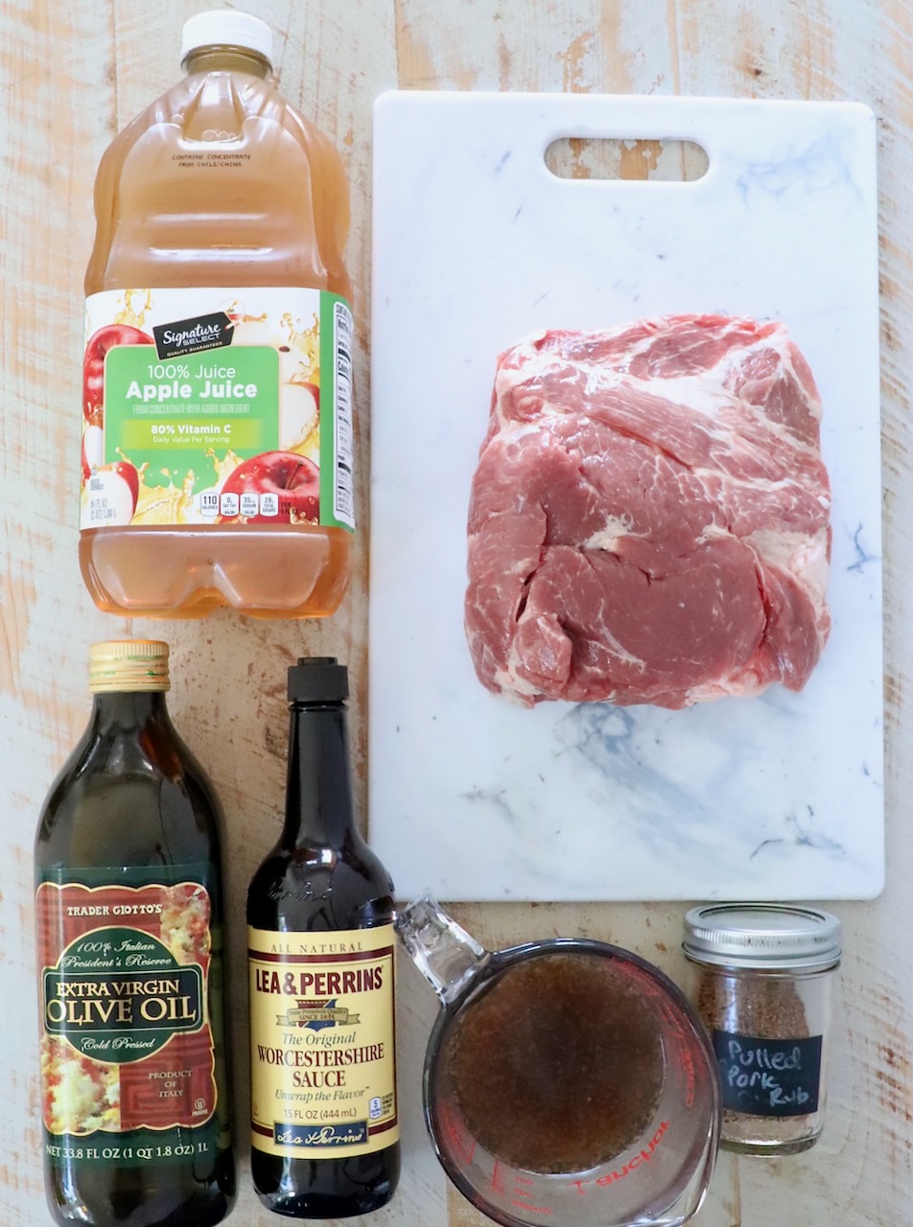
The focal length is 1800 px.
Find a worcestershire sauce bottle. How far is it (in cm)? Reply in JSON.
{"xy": [321, 981], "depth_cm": 76.7}
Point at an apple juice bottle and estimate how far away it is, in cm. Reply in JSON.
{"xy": [218, 347], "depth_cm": 80.0}
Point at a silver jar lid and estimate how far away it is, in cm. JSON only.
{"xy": [762, 937], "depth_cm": 79.5}
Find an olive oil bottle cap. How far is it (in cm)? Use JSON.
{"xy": [128, 665], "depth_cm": 77.9}
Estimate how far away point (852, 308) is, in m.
0.87
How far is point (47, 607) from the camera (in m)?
0.85
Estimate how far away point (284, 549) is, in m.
0.81
